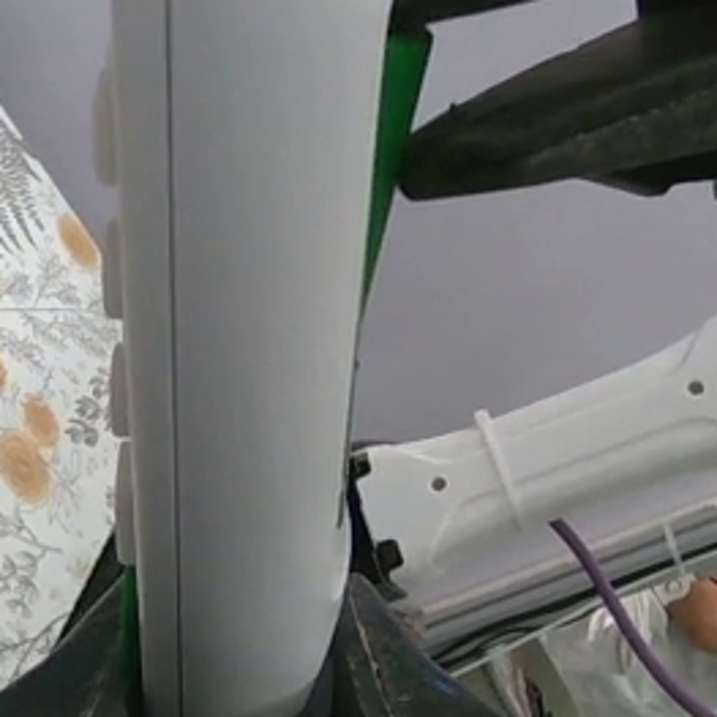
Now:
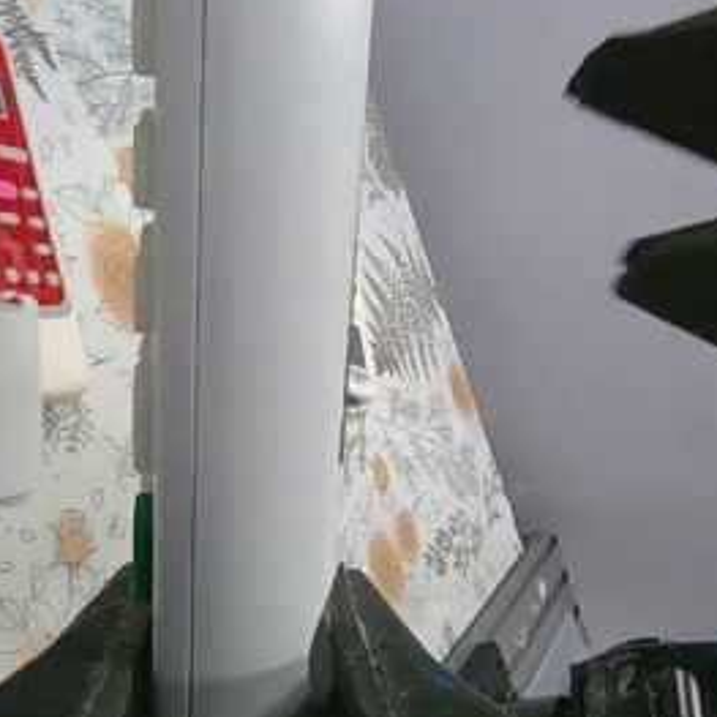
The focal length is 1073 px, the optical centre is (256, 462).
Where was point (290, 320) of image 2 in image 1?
moved
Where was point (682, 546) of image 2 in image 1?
hidden
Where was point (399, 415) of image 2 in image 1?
[5, 297]
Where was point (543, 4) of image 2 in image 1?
out of view
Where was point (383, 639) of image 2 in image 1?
on the gripper
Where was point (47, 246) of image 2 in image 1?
out of view
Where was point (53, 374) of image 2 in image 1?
out of view
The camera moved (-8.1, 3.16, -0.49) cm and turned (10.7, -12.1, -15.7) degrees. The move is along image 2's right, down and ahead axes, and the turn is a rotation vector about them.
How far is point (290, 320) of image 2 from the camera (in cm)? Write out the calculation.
Match in image 1: it moved, so can't triangulate
Estimated depth ≈ 9.1 cm
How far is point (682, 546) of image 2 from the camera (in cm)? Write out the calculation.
Match in image 1: hidden, so can't triangulate
Estimated depth ≈ 77.0 cm
